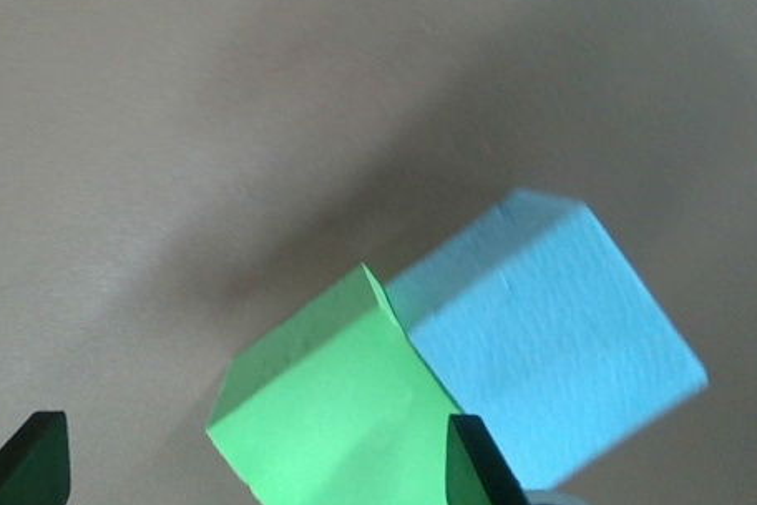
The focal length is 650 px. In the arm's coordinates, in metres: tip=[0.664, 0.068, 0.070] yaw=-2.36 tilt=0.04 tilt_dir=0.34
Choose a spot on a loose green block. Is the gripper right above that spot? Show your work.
Loose green block: pixel (334, 459)
Spot straight below the gripper: (262, 426)
Gap right in the picture ≈ 0.020 m
Gap up in the picture ≈ -0.010 m
Picture right, in the arm's axes = (cos(yaw), sin(yaw)) = (cos(-2.36), sin(-2.36)) = (-0.710, -0.704)
Picture up, in the arm's axes = (-sin(yaw), cos(yaw)) = (0.704, -0.710)
Move = gap right × picture right + gap up × picture up = 0.020 × (-0.710, -0.704) + (-0.010) × (0.704, -0.710) = (-0.021, -0.007) m
New position = tip + move = (0.664, 0.068) + (-0.021, -0.007) = (0.643, 0.061) m
Length of the move = √((-0.021)² + (-0.007)²) = 0.022 m
Lined up (within 0.02 m)? 0.022 ≥ 0.02, so no
